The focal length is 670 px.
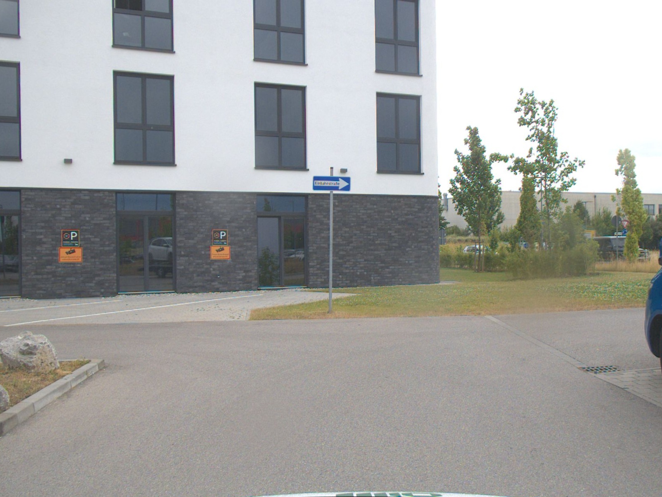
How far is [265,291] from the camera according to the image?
20690mm

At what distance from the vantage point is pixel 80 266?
18.9m

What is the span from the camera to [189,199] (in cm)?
1995

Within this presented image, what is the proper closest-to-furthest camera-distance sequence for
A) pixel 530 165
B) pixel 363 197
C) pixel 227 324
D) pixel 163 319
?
1. pixel 227 324
2. pixel 163 319
3. pixel 363 197
4. pixel 530 165

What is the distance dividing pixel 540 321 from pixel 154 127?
1261cm

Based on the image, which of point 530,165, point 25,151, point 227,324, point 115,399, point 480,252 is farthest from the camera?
point 480,252

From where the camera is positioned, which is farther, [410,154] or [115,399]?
[410,154]

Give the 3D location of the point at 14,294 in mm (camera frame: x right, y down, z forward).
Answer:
(-8656, 1202, 18585)

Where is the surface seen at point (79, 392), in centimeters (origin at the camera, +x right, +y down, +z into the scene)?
(-256, 140, 691)

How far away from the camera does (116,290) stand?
19.2m

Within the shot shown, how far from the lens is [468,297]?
16497mm

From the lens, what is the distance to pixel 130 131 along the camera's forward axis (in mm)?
19699

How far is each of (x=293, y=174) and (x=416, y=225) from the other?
4554 mm

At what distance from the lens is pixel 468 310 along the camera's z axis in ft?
46.3

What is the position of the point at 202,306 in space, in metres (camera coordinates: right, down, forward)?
(-3.06, 1.32, 16.09)

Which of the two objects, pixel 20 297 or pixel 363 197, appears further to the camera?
pixel 363 197

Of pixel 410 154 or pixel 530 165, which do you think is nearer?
pixel 410 154

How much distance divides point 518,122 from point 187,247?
44.4 feet

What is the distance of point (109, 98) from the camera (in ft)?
62.9

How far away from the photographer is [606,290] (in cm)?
1667

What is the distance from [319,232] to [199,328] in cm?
982

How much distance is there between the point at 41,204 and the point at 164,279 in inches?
153

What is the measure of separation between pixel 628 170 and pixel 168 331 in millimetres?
29299
